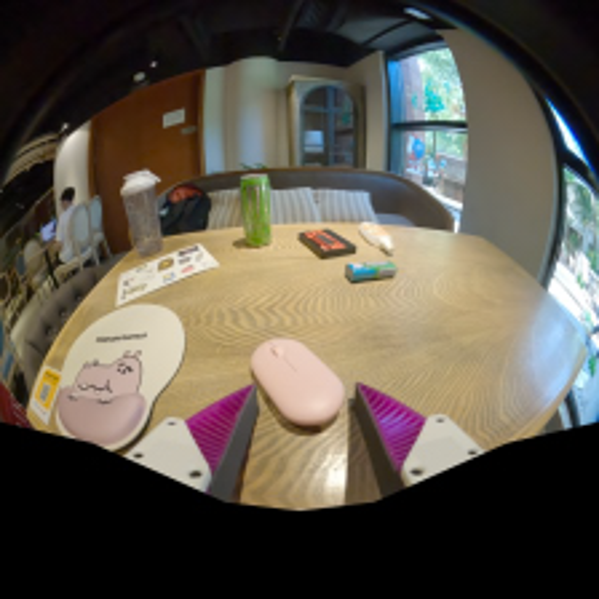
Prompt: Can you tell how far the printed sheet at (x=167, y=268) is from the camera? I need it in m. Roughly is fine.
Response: 0.42m

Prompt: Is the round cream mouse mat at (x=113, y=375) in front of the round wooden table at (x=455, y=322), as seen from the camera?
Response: yes

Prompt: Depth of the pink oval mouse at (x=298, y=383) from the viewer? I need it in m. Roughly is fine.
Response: 0.19m

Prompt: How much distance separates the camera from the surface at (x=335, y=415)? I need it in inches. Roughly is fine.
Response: 7in

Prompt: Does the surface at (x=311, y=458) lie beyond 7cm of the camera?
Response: yes

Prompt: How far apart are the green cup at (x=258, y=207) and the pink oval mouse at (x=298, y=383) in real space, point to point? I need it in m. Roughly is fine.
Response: 0.36m

